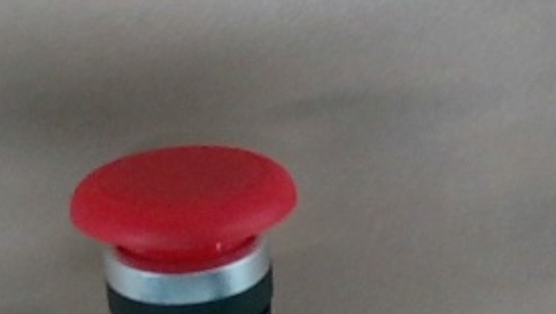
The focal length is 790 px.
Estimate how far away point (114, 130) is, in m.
0.185
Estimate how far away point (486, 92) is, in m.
0.186
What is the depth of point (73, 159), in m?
0.185
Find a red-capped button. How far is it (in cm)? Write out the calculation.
Location: (182, 209)
Edges: (71, 209), (292, 209)
Size in the image = 292 − 71 = 221 px
Real size ≈ 3.6 cm
Distance = focal length × real size ÷ size in the image = 790 × 3.6 ÷ 221 = 12.9 cm
